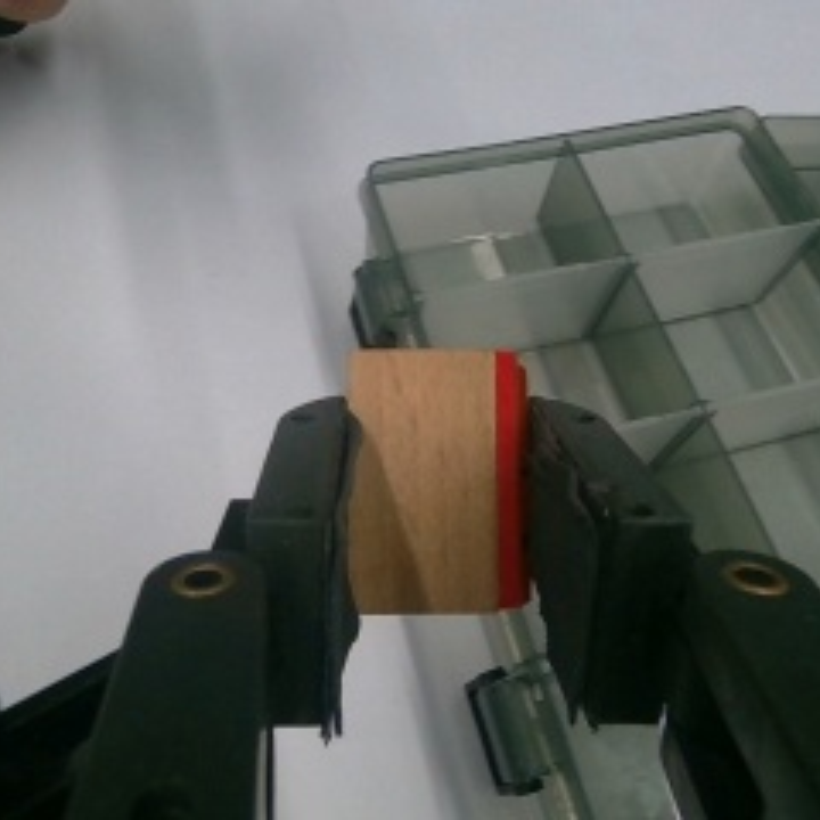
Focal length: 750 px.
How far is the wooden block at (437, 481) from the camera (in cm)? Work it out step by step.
Real size: about 3.0 cm
Edge pixels: (437, 353), (437, 609)
Size in pixels = 609 - 353 = 256 px
Distance from the camera = focal length * real size / size in pixels = 750 * 3.0 / 256 = 8.8 cm
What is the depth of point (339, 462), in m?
0.079
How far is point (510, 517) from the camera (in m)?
0.086
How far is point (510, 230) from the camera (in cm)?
25.8
